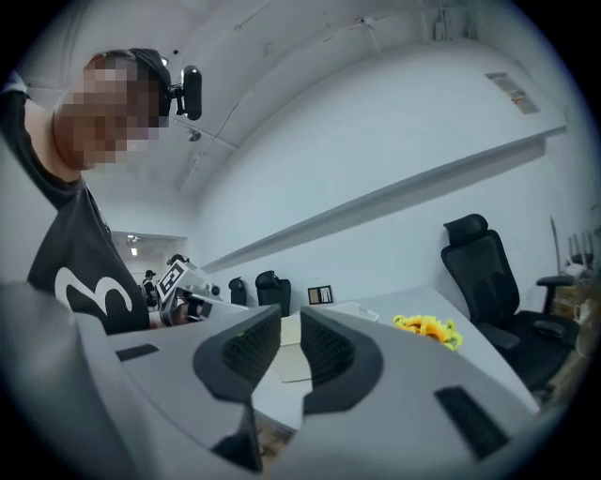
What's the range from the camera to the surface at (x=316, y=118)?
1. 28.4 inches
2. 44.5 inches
2.
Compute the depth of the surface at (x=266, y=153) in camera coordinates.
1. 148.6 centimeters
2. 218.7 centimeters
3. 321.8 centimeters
1.
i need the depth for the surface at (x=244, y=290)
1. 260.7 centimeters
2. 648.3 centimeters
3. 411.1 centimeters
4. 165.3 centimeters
4.
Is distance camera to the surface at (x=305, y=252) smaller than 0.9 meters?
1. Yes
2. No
2.
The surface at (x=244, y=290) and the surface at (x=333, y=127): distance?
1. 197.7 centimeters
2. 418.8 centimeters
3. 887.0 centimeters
1.
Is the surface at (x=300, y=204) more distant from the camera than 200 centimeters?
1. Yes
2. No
2.
